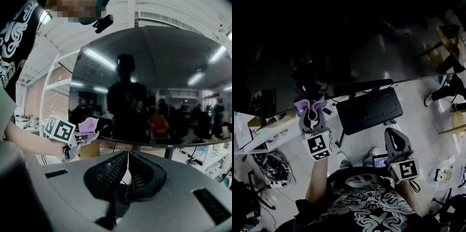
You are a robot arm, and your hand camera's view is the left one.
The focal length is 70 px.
[request] Measure the straight-line distance from the stand at pixel <168, 152> to the TV screen at pixel <163, 81>. Use a full sentence.
[reply] The 3D distance between the stand at pixel <168, 152> and the TV screen at pixel <163, 81> comes to 40.3 cm.
[request] I'm trying to tell which is farther from the camera, the point at <74, 74> or the TV screen at pixel <163, 81>. Use a full sentence.
[reply] Of the two, the point at <74, 74> and the TV screen at pixel <163, 81>, the farther is the point at <74, 74>.
[request] I'm trying to tell which is farther from the camera, the point at <177, 66> or the stand at pixel <168, 152>. Use a full sentence.
[reply] Depth comparison of the point at <177, 66> and the stand at pixel <168, 152>: the farther is the stand at pixel <168, 152>.
